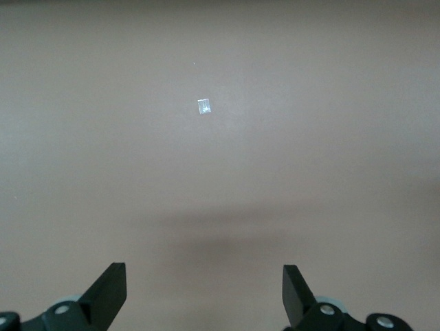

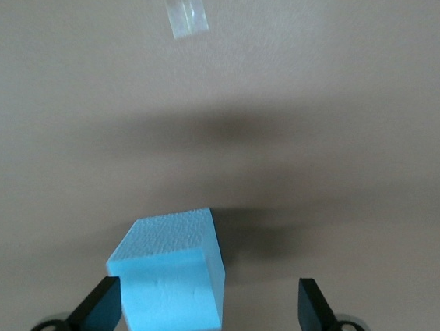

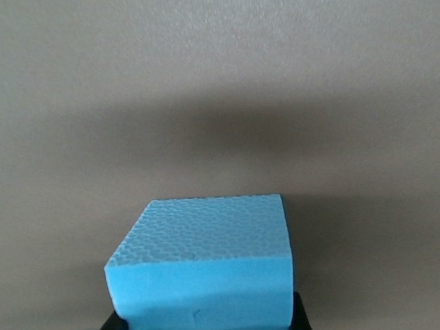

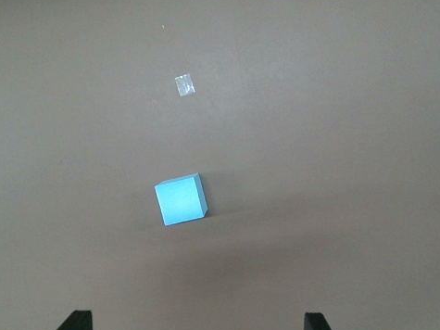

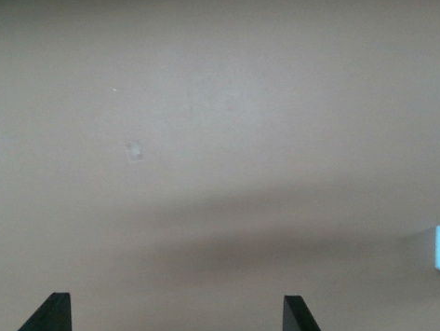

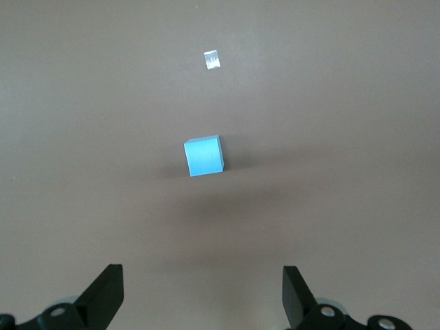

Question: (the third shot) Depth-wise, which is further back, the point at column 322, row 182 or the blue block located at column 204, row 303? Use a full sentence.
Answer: Between the point at column 322, row 182 and the blue block located at column 204, row 303, the more distant from the lens is the point at column 322, row 182.

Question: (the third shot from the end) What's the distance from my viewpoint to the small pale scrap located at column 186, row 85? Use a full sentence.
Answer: The distance between the lens and the small pale scrap located at column 186, row 85 is 55.7 centimetres.

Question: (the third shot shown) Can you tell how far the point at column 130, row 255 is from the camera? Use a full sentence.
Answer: From where the picture was taken, the point at column 130, row 255 is about 13.1 centimetres away.

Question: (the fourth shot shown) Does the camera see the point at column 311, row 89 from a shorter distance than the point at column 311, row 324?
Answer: nope

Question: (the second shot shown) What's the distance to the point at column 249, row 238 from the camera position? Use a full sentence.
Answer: The picture puts the point at column 249, row 238 at a depth of 23.3 centimetres.

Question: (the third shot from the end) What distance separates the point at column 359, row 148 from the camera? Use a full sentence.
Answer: The distance between the lens and the point at column 359, row 148 is 55.1 centimetres.

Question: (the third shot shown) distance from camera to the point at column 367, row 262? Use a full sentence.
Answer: The point at column 367, row 262 has a depth from the camera of 17.0 centimetres.

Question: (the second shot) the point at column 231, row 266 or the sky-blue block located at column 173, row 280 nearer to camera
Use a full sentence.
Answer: Of the two, the point at column 231, row 266 and the sky-blue block located at column 173, row 280, the one nearest the camera is the sky-blue block located at column 173, row 280.

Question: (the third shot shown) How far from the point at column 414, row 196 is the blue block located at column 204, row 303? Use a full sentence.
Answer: From the blue block located at column 204, row 303 to the point at column 414, row 196 it is 9.9 centimetres.

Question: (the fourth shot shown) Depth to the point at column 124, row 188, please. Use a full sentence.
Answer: The depth at the point at column 124, row 188 is 58.1 centimetres.

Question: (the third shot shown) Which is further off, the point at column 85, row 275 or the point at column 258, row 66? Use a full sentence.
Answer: Of the point at column 85, row 275 and the point at column 258, row 66, the more distant from the viewpoint is the point at column 85, row 275.

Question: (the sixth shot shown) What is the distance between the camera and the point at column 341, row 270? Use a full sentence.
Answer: The camera sees the point at column 341, row 270 at a depth of 57.6 centimetres.

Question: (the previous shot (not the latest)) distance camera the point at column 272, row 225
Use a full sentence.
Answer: The z-distance from the camera to the point at column 272, row 225 is 52.2 centimetres.

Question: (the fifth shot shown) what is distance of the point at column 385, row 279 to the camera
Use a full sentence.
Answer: Looking through the camera, the point at column 385, row 279 is about 52.8 centimetres away.

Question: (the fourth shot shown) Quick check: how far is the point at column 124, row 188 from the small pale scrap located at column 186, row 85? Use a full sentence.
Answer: The vector from the point at column 124, row 188 to the small pale scrap located at column 186, row 85 has a length of 19.1 centimetres.

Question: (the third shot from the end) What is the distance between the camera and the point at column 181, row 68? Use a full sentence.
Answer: Relative to the camera, the point at column 181, row 68 sits at a depth of 55.3 centimetres.

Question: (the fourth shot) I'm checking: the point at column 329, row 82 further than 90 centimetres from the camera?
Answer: nope

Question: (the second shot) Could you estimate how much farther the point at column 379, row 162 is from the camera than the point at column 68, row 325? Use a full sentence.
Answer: The front-to-back separation from the point at column 68, row 325 back to the point at column 379, row 162 is 9.9 centimetres.

